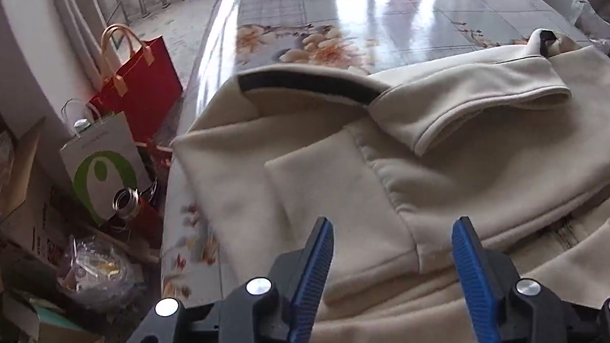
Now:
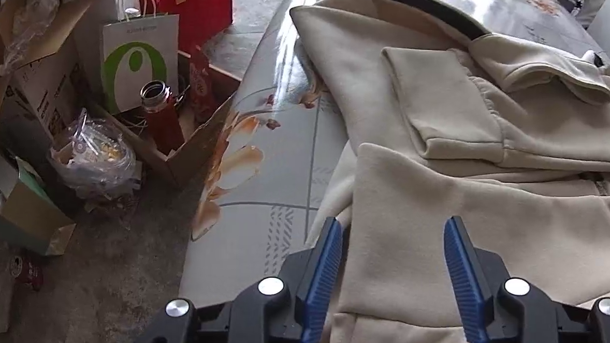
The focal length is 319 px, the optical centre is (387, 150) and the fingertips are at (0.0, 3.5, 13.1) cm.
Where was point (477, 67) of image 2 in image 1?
[383, 136]
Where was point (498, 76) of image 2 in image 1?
[409, 142]
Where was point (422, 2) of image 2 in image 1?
[299, 79]
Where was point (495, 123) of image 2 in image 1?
[402, 228]
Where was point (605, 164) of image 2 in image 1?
[564, 207]
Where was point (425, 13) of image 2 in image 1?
[305, 92]
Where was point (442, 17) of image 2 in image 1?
[325, 90]
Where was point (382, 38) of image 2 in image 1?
[266, 143]
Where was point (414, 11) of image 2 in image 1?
[293, 92]
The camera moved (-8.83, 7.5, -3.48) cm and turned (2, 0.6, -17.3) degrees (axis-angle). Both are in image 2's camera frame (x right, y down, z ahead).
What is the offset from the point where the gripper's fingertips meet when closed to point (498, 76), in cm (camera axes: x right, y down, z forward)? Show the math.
Same point in image 1: (409, 142)
Lens distortion: too large to triangulate
Depth ≈ 27.1 cm
Right of the camera ≈ 10.1 cm
Down from the camera ≈ -6.7 cm
From the fingertips = (right, down, depth) - fingertips = (10.1, -6.7, 27.1) - (0.0, 3.5, 13.1) = (10.1, -10.2, 14.0) cm
Between the fingers? no
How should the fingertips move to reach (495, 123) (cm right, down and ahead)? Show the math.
Same point in image 1: (402, 228)
Lens distortion: small
Corrected for the turn = (402, 228) rotated by (-2, -0.6, 17.3) degrees = (373, 240)
Parallax in x = 373 - 495 = -122 px
Pixels from centre = 373 - 387 = -14 px
Depth = (focal length × move right - pixels from centre × move ahead) / parallax = (319 × (-8.83) - (-14) × (-3.48)) / (-122) = (-2816.77 - 48.72) / (-122) = -2865.49 / (-122) = 23.5 cm
Right of the camera ≈ 8.3 cm
Down from the camera ≈ -2.0 cm
From the fingertips = (right, down, depth) - fingertips = (8.3, -2.0, 23.5) - (0.0, 3.5, 13.1) = (8.3, -5.5, 10.4) cm
Between the fingers? no
